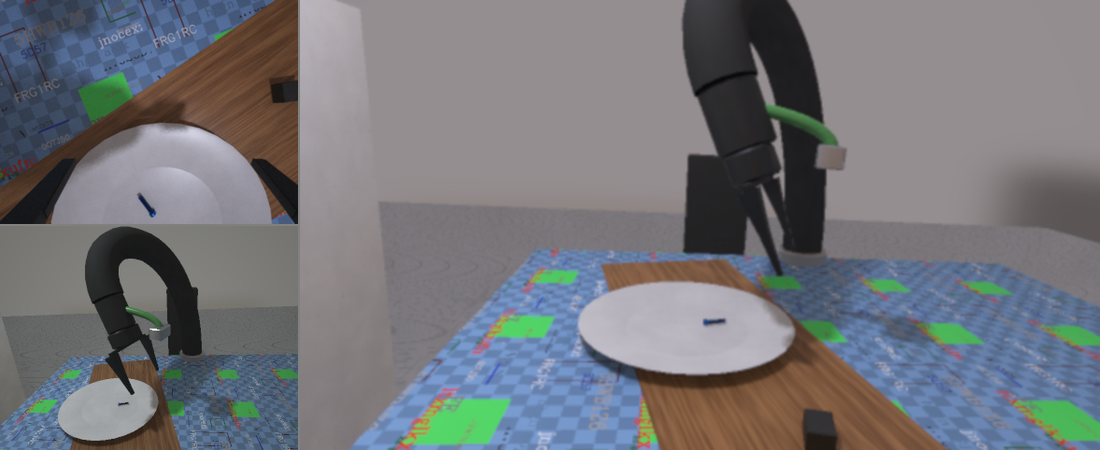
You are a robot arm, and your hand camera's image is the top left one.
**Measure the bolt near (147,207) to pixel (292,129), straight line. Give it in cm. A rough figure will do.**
19

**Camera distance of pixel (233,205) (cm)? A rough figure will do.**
19

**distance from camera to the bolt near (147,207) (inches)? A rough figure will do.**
7

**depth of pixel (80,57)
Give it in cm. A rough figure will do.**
19

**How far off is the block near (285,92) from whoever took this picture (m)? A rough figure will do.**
0.18

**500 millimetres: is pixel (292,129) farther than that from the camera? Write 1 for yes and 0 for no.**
0

